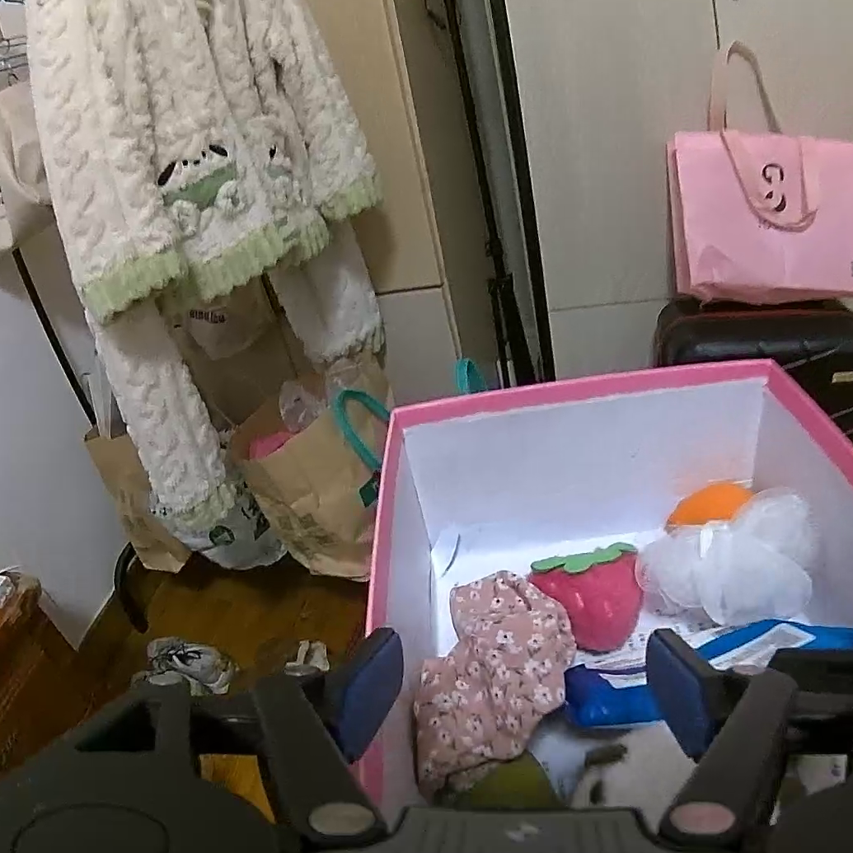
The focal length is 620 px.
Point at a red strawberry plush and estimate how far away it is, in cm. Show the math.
Pixel: (595, 585)
Opposite edges: (581, 553), (601, 651)
Apparent size = sqrt((601 - 581)^2 + (651 - 553)^2) = 100 px
Physical size: about 5.1 cm
Distance = focal length * physical size / apparent size = 620 * 5.1 / 100 = 31.6 cm
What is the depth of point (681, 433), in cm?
32.3
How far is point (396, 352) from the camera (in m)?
1.203
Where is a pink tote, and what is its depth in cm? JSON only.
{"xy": [769, 213], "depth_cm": 79.2}
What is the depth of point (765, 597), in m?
0.261
